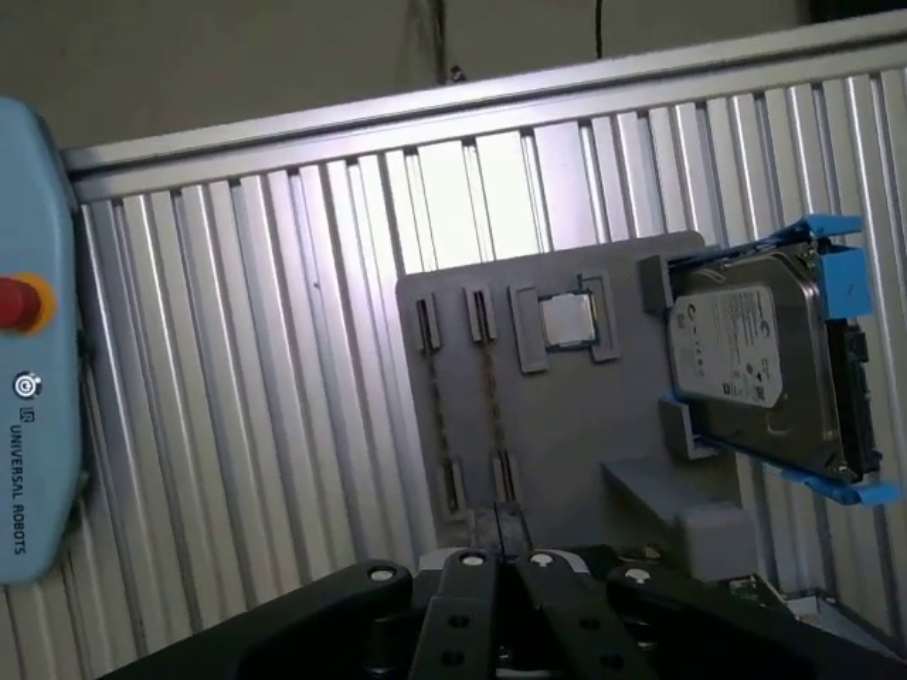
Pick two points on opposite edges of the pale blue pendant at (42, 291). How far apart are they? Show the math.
Physical size: about 27.8 cm
Endpoints: (42, 122), (42, 574)
Size in the image = 574 - 122 = 452 px
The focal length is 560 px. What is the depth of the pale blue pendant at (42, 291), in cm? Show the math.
Distance = focal length * physical size / size in the image = 560 * 27.8 / 452 = 34.4 cm
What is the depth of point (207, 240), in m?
0.371
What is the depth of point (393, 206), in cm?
37.2
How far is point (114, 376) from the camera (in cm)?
37.3
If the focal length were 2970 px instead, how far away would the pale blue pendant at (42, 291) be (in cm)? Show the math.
Distance = focal length * physical size / size in the image = 2970 * 27.8 / 452 = 182.7 cm
